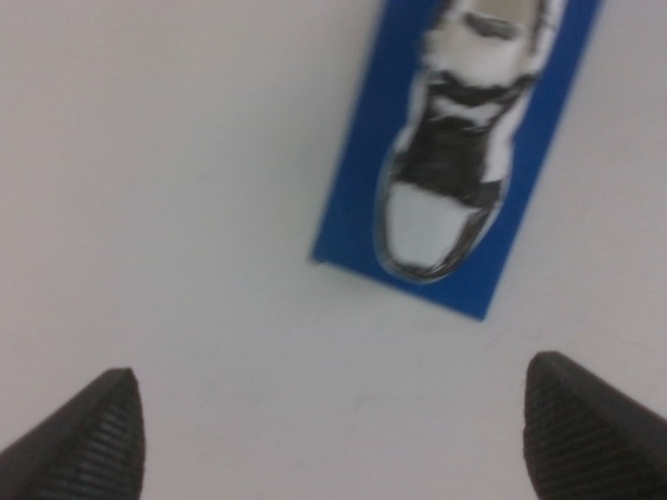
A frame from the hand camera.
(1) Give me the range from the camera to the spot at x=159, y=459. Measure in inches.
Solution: The spot at x=159, y=459 sits 14.8 inches from the camera.
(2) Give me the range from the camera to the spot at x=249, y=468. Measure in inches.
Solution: The spot at x=249, y=468 sits 14.3 inches from the camera.
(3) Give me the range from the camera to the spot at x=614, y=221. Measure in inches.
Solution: The spot at x=614, y=221 sits 11.9 inches from the camera.
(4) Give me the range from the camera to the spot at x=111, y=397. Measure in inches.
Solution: The spot at x=111, y=397 sits 4.1 inches from the camera.
